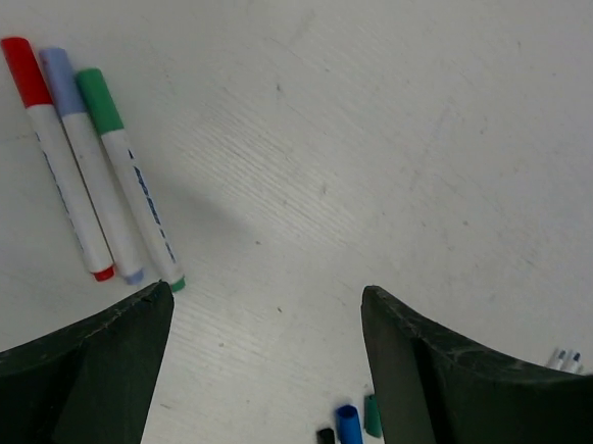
In camera coordinates, the green cap seen at <90, 81> has a depth of nineteen centimetres.
